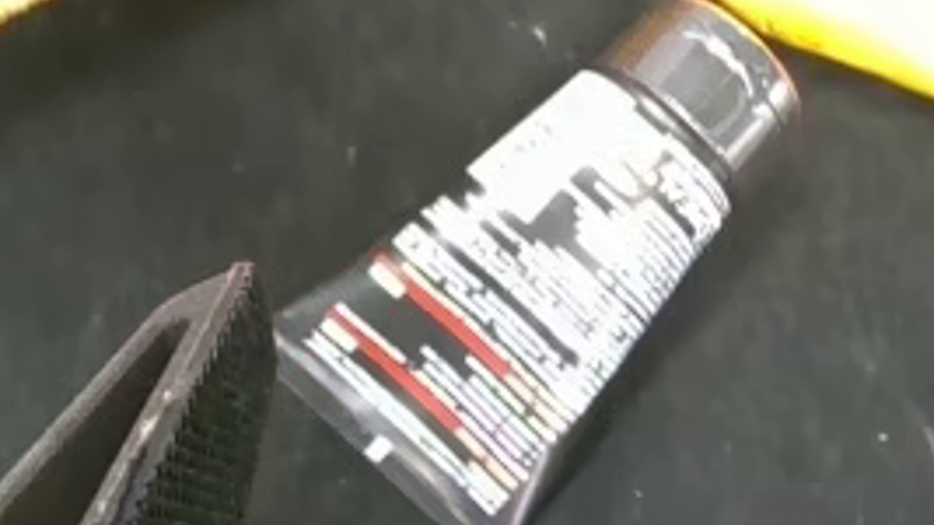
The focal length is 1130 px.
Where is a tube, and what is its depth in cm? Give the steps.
Location: (453, 348)
Edge pixels: (369, 460), (755, 36)
Size in the image = sqrt((755 - 369)^2 + (460 - 36)^2) = 573 px
Physical size: about 13.2 cm
Distance = focal length * physical size / size in the image = 1130 * 13.2 / 573 = 26.0 cm
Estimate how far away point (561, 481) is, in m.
0.266
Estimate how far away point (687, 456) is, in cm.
27.4
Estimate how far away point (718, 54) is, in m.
0.259
